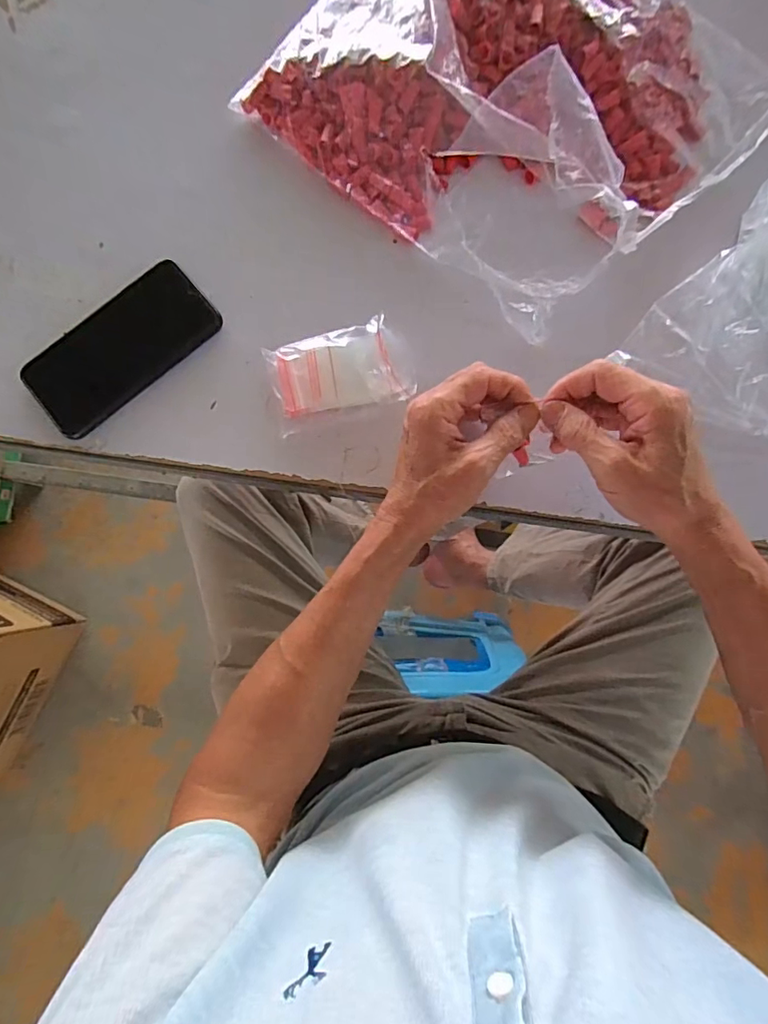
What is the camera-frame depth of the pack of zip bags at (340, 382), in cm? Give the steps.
Edge pixels: (273, 393), (410, 353)
Real size parallel to the image plane ~ 11.4 cm
Size in pixels = sqrt((410 - 273)**2 + (393 - 353)**2) = 143 px
Focal length ~ 500 px
Depth = focal length * real size / size in pixels = 500 * 11.4 / 143 = 39.9 cm
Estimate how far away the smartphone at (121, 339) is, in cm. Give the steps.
Edge pixels: (43, 410), (198, 289)
Real size parallel to the image plane ~ 16.1 cm
Size in pixels = sqrt((198 - 43)**2 + (410 - 289)**2) = 197 px
Depth = focal length * real size / size in pixels = 500 * 16.1 / 197 = 40.9 cm
